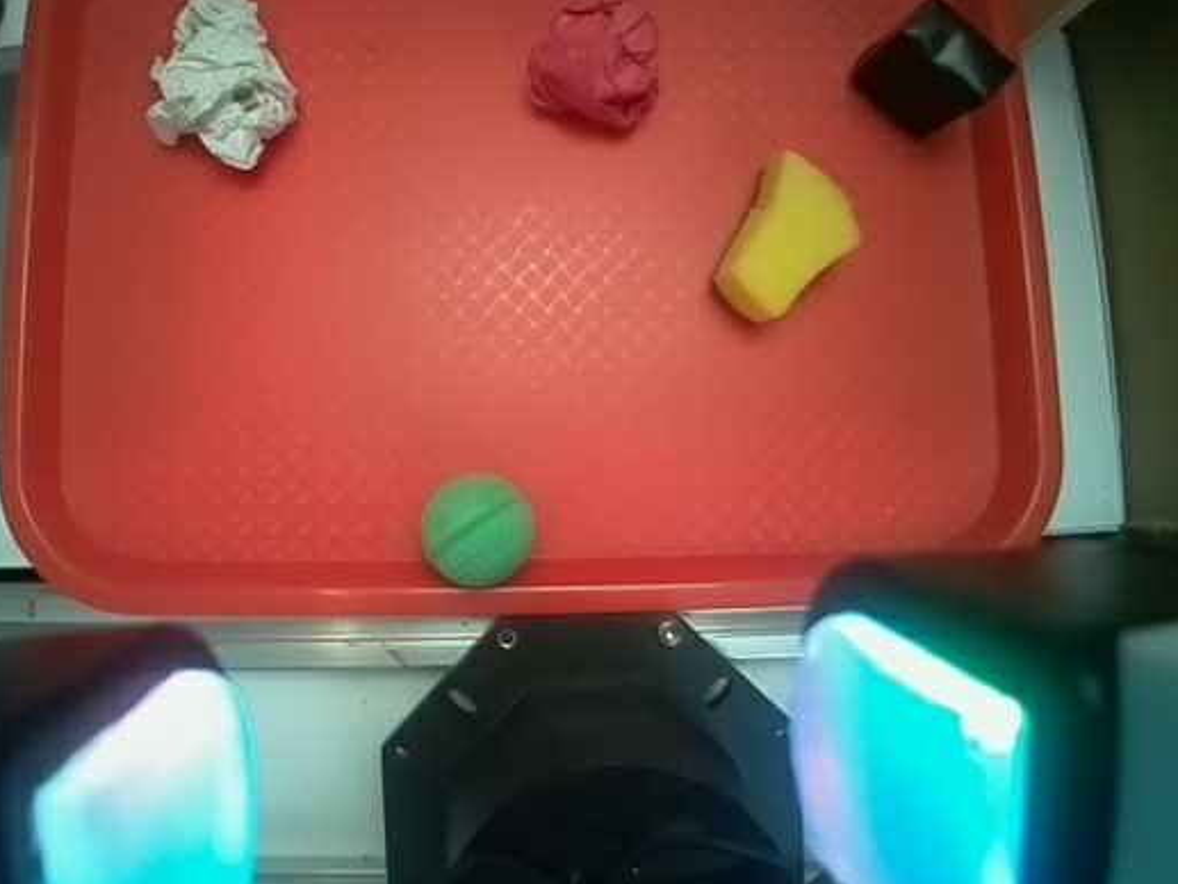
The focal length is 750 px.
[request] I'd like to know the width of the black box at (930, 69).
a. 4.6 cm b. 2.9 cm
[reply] a
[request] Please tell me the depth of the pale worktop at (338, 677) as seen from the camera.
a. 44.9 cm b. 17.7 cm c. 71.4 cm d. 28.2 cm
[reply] d
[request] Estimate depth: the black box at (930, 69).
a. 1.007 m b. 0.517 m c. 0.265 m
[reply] c
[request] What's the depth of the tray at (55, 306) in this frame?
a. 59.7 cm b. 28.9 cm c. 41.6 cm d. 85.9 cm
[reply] b
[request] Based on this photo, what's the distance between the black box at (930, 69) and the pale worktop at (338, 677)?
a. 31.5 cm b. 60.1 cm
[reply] a
